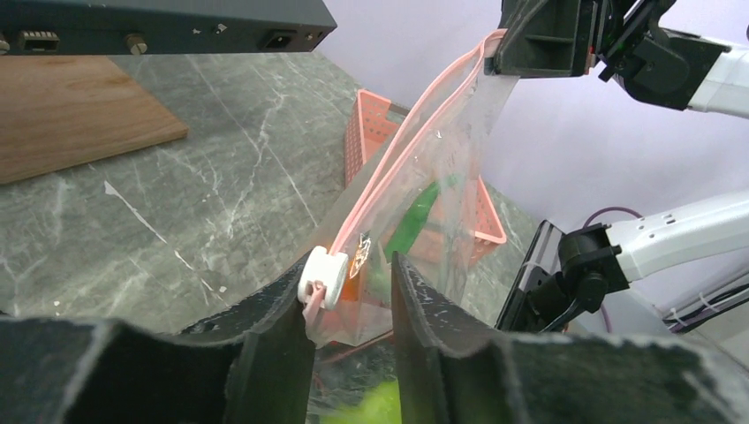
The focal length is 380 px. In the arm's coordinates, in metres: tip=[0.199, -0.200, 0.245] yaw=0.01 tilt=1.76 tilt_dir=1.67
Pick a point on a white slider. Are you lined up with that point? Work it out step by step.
White slider: pixel (323, 271)
Spot straight below the gripper: (358, 259)
Offset right in the image ~ -0.017 m
Offset up in the image ~ -0.025 m
Image right, in the arm's axes = (cos(yaw), sin(yaw)) = (cos(0.01), sin(0.01)) = (1.000, 0.010)
Image up, in the arm's axes = (-sin(yaw), cos(yaw)) = (-0.010, 1.000)
Move = offset right * image right + offset up * image up = -0.017 * (1.000, 0.010) + (-0.025) * (-0.010, 1.000) = (-0.017, -0.025) m
New position = tip + move = (0.199, -0.200) + (-0.017, -0.025) = (0.182, -0.225) m
Length of the move = sqrt((-0.017)**2 + (-0.025)**2) = 0.030 m
Lined up (within 0.02 m)? 0.030 >= 0.02, so no
